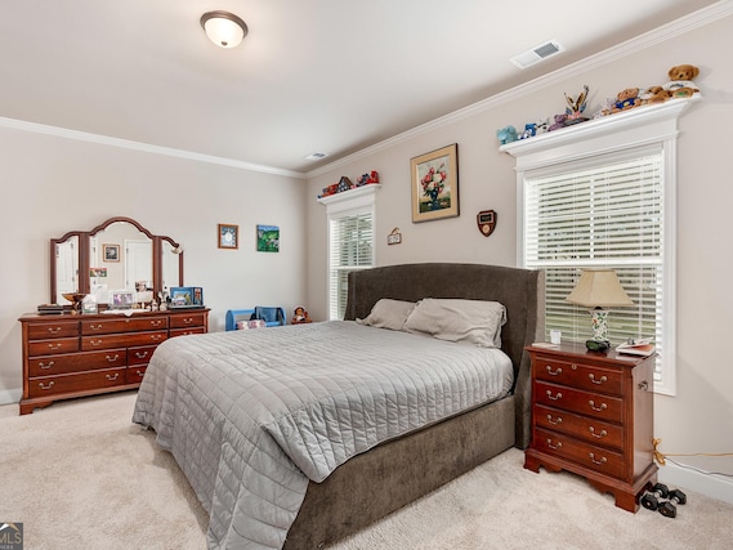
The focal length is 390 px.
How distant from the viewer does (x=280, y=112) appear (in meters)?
3.37

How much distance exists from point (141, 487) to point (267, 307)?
9.79ft

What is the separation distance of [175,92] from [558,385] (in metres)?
3.37

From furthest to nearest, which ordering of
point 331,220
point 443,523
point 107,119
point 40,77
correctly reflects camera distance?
point 331,220, point 107,119, point 40,77, point 443,523

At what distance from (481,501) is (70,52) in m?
3.59

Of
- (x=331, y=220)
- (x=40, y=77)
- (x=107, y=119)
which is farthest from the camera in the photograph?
(x=331, y=220)

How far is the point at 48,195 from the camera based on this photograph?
366 centimetres

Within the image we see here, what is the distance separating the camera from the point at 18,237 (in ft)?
11.6

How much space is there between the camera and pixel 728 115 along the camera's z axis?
2149 millimetres

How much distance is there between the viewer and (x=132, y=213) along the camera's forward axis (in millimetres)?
4109

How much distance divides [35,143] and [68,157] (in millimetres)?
273

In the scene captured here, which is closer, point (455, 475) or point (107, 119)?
point (455, 475)

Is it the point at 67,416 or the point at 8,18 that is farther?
the point at 67,416

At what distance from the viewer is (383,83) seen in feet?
9.46

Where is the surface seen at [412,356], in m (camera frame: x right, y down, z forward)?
(0.27, 0.48, 2.29)

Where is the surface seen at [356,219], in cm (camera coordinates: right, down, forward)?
(-13, -67, 468)

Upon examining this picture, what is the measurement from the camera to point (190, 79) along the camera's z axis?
275 centimetres

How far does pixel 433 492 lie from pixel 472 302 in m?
1.39

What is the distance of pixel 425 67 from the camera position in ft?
8.79

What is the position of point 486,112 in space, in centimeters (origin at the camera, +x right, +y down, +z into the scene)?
(100, -136, 327)

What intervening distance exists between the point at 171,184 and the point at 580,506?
462cm

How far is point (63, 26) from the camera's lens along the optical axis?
2130 millimetres

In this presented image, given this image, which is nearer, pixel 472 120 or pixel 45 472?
pixel 45 472
